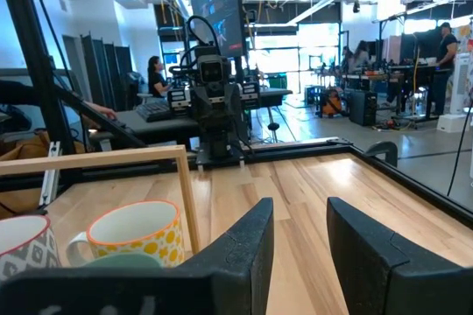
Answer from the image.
Q: Which way is the handle at (73, 248) from the fingertips, left or right, and how far, in cm?
A: Left 20.9 centimeters
Q: Can you tell me the distance from the gripper's fingers to the red-rimmed patterned mug at (28, 252), in cm?
A: 28.7 centimeters
Q: how far ahead along the gripper direction is the handle at (73, 248)
Measure in cm.
A: 13.0 centimeters
Q: Teleop question: on the wrist feed, do I drive up or down to aim at the handle at (73, 248)?
A: Down
